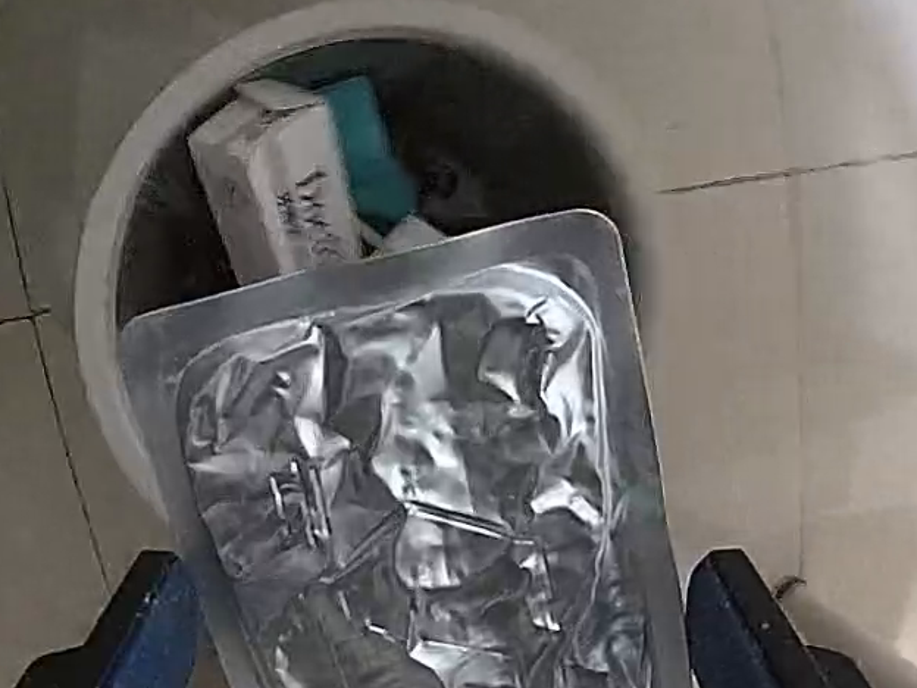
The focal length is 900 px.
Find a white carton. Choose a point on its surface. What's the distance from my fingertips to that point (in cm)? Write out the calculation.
Where the fingertips would meet: at (433, 553), depth ~ 13.1 cm
White carton: at (271, 174), depth ~ 34.8 cm
Forward = object depth - fingertip depth = 34.8 - 13.1 = 21.7 cm
Right of the fingertips ~ -6.4 cm
Down from the fingertips ~ -9.2 cm
Distance = sqrt(forward**2 + right**2 + down**2) = sqrt(21.7**2 + (-6.4)**2 + (-9.2)**2) = 24.4 cm
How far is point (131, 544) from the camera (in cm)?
62.2
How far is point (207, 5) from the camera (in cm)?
56.7
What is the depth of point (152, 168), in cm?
34.0
